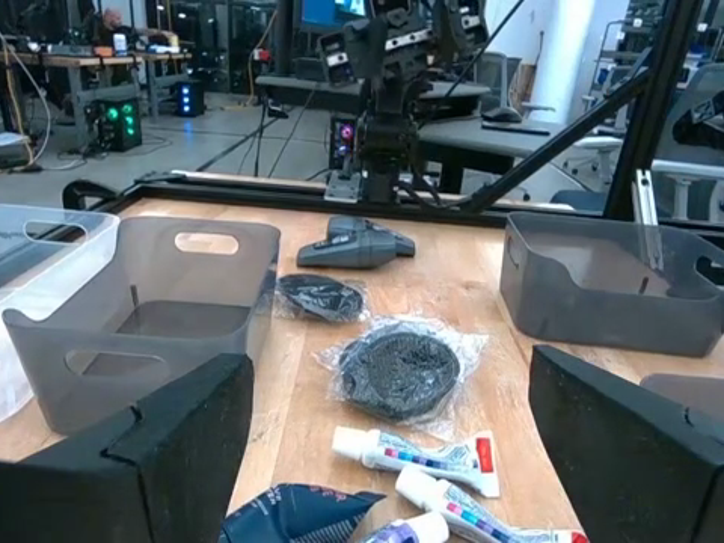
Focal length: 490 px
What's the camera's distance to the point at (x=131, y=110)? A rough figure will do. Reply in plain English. Close to 3552 mm.
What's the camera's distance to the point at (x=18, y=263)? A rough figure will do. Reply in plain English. Close to 413 mm.
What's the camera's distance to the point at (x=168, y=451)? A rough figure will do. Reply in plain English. Close to 65 mm.
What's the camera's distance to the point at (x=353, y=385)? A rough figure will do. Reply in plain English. Close to 364 mm.
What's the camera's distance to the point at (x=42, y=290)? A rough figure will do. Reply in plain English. Close to 321 mm.
